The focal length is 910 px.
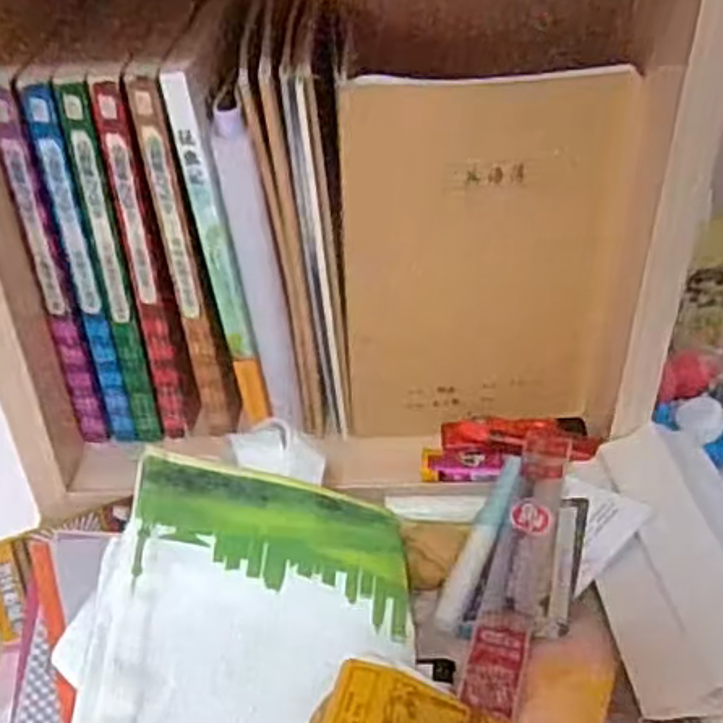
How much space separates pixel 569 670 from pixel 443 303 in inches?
7.89

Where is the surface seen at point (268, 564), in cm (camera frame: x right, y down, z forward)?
(-4.1, 9.0, 39.7)

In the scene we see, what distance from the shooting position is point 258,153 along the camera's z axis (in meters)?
0.444

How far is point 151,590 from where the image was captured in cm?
38.2

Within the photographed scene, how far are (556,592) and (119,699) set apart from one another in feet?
0.652

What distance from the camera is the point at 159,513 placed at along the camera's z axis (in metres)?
0.394

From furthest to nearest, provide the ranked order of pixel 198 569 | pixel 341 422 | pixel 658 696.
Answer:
pixel 341 422
pixel 198 569
pixel 658 696

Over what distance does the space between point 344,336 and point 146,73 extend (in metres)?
0.162

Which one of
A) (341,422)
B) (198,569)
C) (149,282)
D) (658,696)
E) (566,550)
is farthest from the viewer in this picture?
(341,422)

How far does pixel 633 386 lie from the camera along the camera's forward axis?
0.465m

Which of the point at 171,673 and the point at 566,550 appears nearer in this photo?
the point at 171,673

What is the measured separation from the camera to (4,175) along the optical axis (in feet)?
1.453

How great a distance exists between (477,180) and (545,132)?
3.8cm

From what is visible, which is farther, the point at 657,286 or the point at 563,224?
the point at 563,224

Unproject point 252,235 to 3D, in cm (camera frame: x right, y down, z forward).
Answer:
(-5.5, -6.2, 46.9)

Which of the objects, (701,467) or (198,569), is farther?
(701,467)

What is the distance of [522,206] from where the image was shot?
463 mm

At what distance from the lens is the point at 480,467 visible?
49.6 cm

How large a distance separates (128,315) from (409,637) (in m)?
0.223

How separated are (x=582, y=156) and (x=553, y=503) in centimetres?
16.9

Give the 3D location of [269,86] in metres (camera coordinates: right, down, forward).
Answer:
(-0.041, -0.123, 0.432)

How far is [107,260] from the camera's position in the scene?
1.534 ft

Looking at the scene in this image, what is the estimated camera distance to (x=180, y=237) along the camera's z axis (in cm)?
46.2
